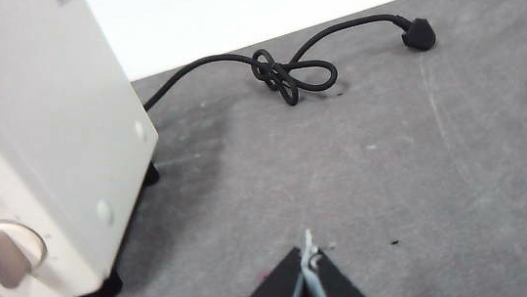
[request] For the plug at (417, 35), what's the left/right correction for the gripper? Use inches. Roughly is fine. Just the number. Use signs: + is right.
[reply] +5
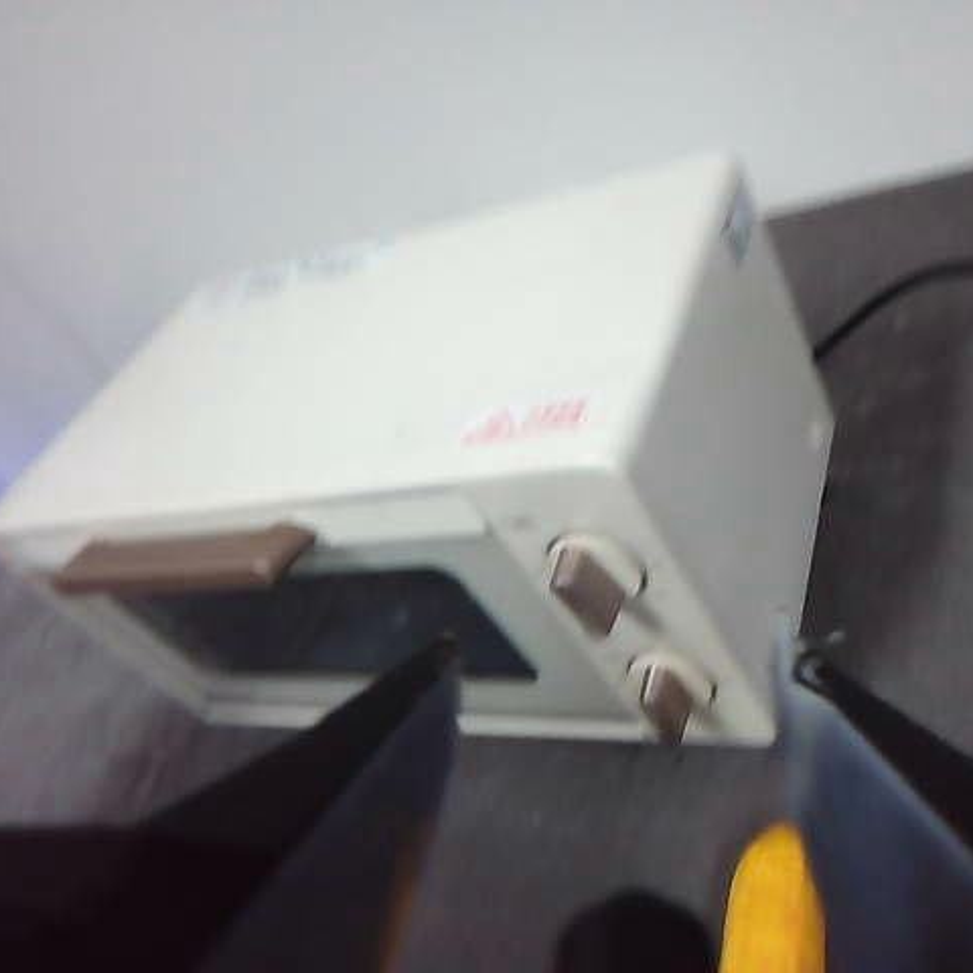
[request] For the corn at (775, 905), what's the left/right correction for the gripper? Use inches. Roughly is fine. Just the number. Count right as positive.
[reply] +2
